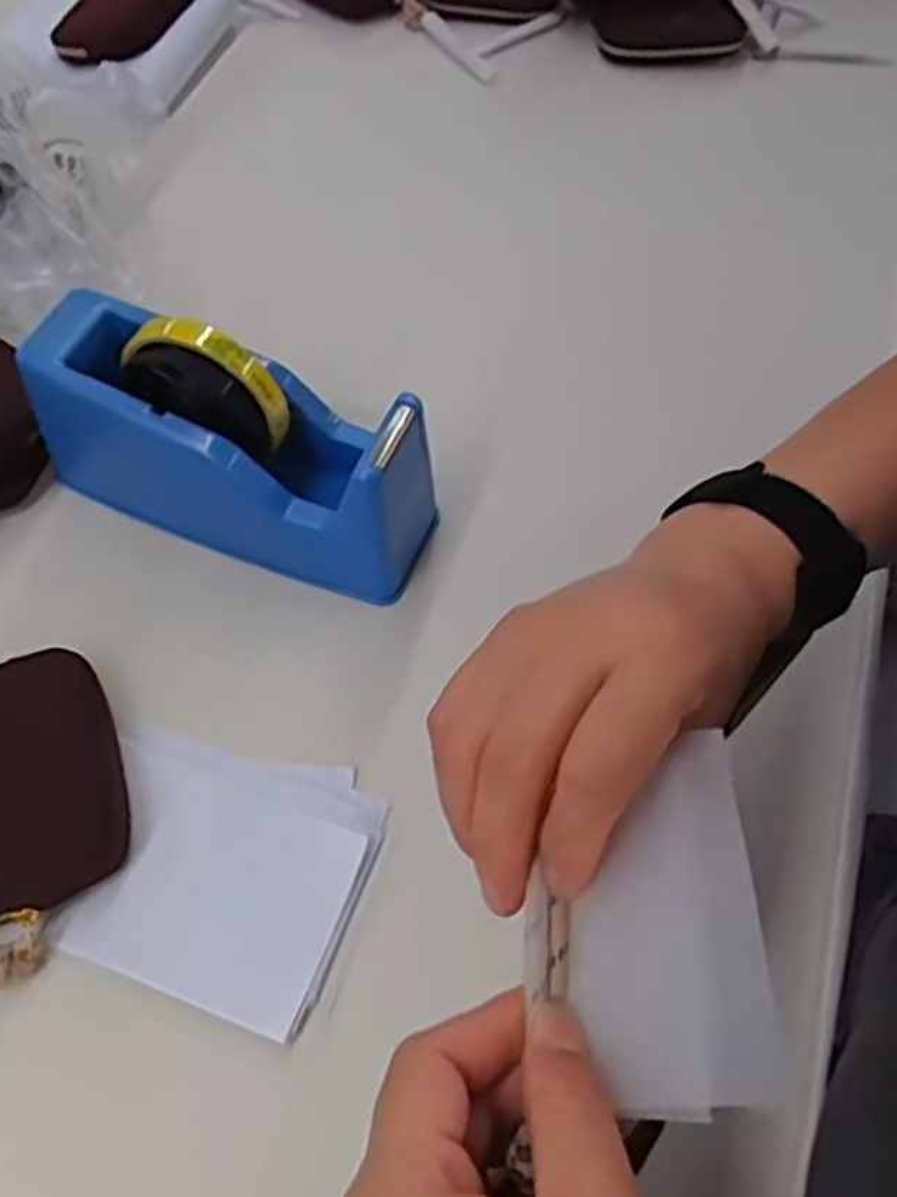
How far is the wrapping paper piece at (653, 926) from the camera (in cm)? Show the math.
Endpoints: (690, 732), (763, 1110)
Actual size ≈ 9.8 cm
Size in the image = sqrt((763 - 690)^2 + (1110 - 732)^2) = 385 px
Focal length ≈ 900 px
Distance = focal length * actual size / size in the image = 900 * 9.8 / 385 = 22.9 cm
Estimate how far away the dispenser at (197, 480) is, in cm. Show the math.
Endpoints: (18, 371), (439, 512)
Actual size ≈ 22.3 cm
Size in the image = sqrt((439 - 18)^2 + (512 - 371)^2) = 444 px
Distance = focal length * actual size / size in the image = 900 * 22.3 / 444 = 45.2 cm
